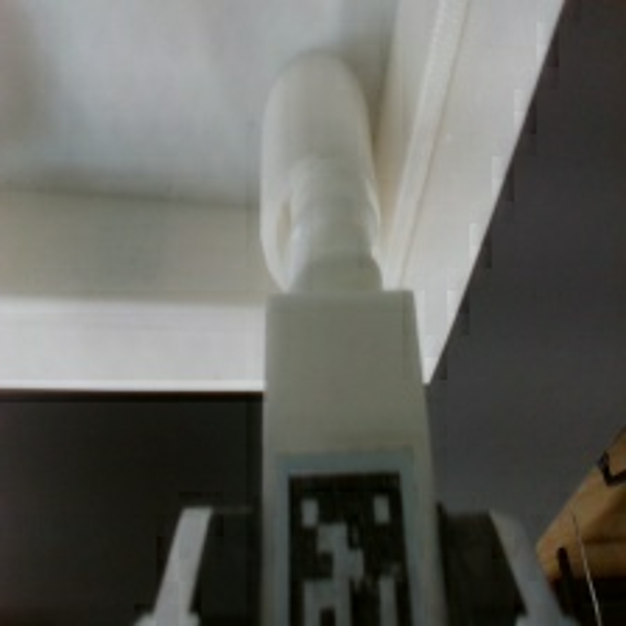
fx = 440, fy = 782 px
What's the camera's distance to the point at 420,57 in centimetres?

9.9

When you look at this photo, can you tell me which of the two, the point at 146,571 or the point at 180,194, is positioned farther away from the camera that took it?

point at 146,571

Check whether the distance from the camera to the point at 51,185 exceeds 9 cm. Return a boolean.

True

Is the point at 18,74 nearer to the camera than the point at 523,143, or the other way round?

point at 18,74

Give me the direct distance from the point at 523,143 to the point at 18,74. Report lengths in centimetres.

15.4

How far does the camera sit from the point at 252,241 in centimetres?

13.4

